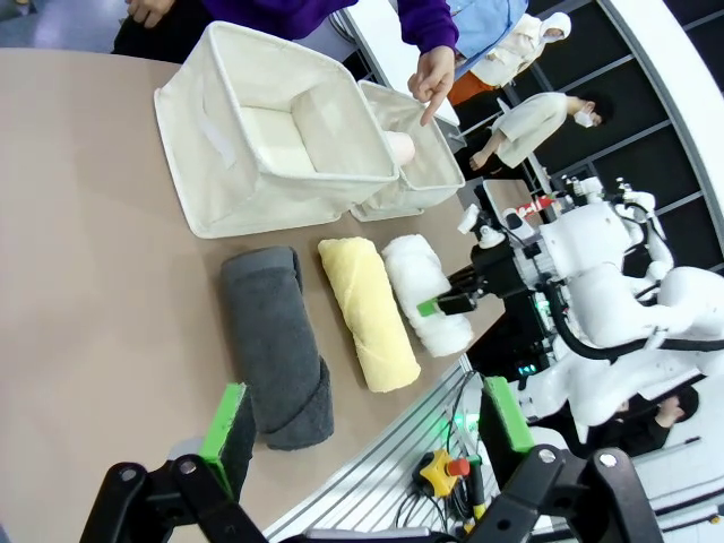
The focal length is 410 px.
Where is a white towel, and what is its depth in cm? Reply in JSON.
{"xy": [413, 266], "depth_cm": 66.6}
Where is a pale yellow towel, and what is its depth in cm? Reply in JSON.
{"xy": [353, 265], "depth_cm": 54.7}
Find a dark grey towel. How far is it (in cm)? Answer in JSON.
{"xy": [285, 372], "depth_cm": 38.3}
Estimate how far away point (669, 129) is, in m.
3.168
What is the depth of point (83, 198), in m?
0.337
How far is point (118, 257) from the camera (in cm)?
35.1
